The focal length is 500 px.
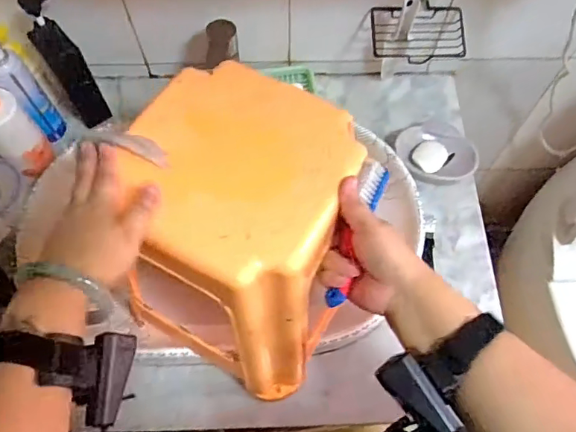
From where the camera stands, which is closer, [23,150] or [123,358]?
[123,358]

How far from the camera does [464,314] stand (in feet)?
1.382

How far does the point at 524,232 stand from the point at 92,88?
1.059 m

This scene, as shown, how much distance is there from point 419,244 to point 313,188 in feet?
1.039

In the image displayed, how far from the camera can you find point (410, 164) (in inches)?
32.17

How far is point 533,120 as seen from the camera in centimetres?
109.9

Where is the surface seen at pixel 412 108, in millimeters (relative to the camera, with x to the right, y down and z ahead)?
(230, -199, 926)

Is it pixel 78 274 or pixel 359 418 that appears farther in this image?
pixel 359 418

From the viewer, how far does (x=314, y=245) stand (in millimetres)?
469

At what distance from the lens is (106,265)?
1.311ft

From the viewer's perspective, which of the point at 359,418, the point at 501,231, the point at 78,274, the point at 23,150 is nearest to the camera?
the point at 78,274

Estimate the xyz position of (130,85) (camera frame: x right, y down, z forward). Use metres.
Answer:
(-0.287, -0.239, 0.920)

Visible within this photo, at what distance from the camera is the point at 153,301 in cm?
78.0

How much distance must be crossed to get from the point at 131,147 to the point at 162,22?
1.355 feet

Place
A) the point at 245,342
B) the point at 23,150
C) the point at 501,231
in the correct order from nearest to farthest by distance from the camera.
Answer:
the point at 245,342 < the point at 23,150 < the point at 501,231

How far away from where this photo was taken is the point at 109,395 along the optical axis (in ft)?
1.259

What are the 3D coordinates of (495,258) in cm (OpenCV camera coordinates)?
(60.6, 12.5, 145.6)

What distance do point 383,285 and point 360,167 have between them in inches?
4.88

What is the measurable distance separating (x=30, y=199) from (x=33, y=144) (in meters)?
0.095

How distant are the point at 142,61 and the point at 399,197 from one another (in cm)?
50.4

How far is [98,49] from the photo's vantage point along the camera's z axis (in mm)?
850

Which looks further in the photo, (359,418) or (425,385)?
(359,418)

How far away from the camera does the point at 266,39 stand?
33.41 inches
